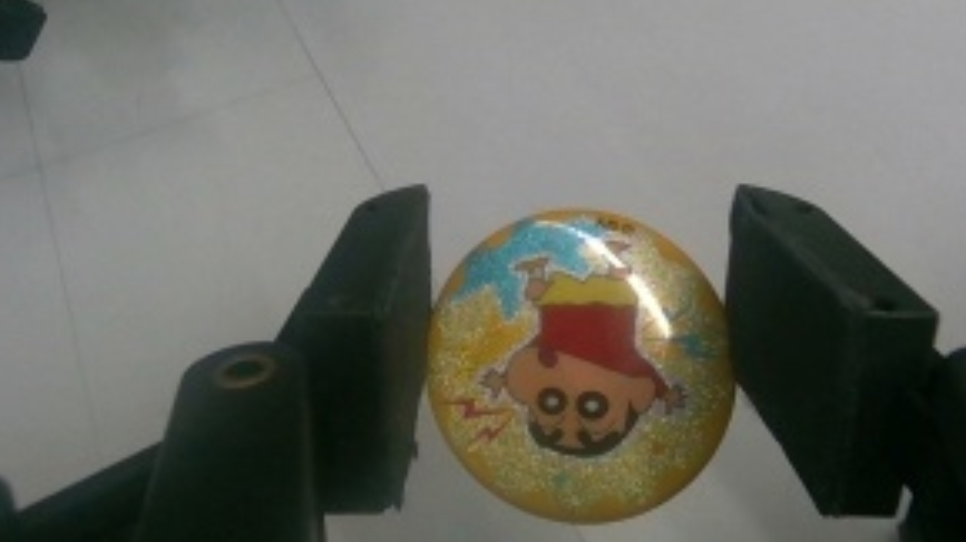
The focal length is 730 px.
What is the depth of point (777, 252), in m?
0.081
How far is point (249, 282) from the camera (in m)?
0.203
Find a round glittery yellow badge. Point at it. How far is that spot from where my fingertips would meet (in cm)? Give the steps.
Where the fingertips would meet: pixel (574, 245), depth ≈ 11.2 cm
Round glittery yellow badge: pixel (579, 342), depth ≈ 8.3 cm
Ahead = object depth - fingertip depth = 8.3 - 11.2 = -2.9 cm
Right of the fingertips ≈ -0.2 cm
Down from the fingertips ≈ 0.9 cm
Distance = √(ahead² + right² + down²) = √((-2.9)² + (-0.2)² + 0.9²) = 3.0 cm
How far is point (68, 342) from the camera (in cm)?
19.0
